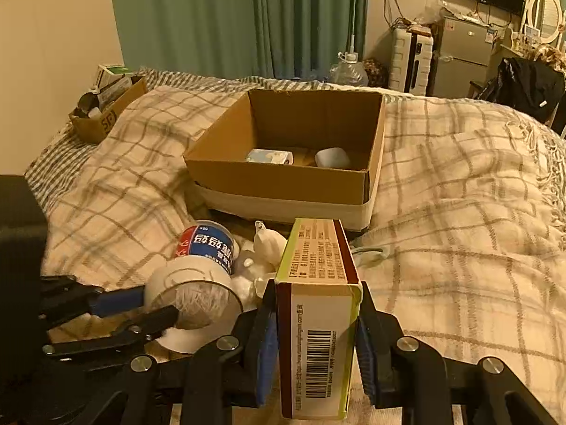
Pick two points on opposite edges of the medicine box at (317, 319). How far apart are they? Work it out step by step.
Real size ≈ 2.7 cm
Edge pixels: (278, 319), (357, 319)
Size in pixels = 357 − 278 = 79 px
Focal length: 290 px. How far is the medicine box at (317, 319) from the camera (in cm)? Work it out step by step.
Depth = focal length × real size / size in pixels = 290 × 2.7 / 79 = 9.9 cm
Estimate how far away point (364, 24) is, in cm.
195.0
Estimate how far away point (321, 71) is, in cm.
224.3
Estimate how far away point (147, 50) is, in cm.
95.6
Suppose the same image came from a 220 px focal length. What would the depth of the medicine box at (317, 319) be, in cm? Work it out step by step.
Depth = focal length × real size / size in pixels = 220 × 2.7 / 79 = 7.5 cm
